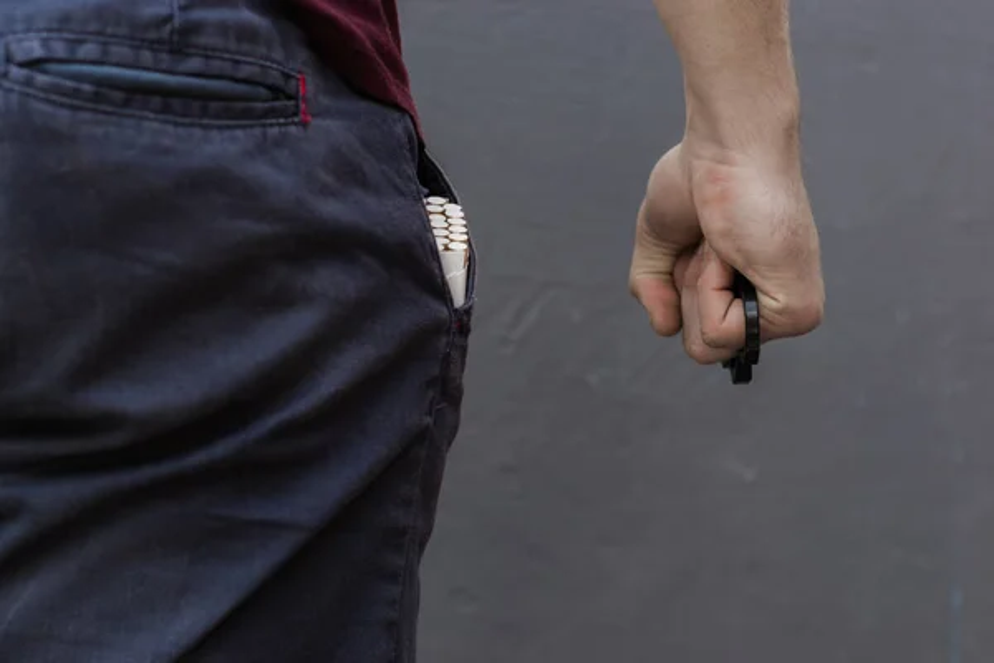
Depth reading at the pocket opening at pixel 159,83, in cm? Answer in JSON. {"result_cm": 82.1}
Please tell me the depth of the pant pocket at pixel 449,193 as seen from the camera. (Unit: cm) Answer in JSON. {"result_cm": 96.8}
Let me know how far beyond the spot at 77,514 the spot at 716,38 sits along the viewing direction. (Unit: cm) Answer in JSON. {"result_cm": 14.5}
If I'm looking through this camera, how far away is the pack of cigarette in pocket at pixel 451,242, in cm? Answer in JSON. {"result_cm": 94.1}
How far is the spot at 272,282 from where the picture was taken, in cm? Answer in JSON. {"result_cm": 86.2}
Estimate how far from the lens the spot at 315,136 is. (Unit: cm) Answer in JSON. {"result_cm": 87.1}
Could you tell me how far apart the pocket opening at pixel 159,83 and the spot at 315,136 really are, in cm? Answer in JSON. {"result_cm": 8.6}
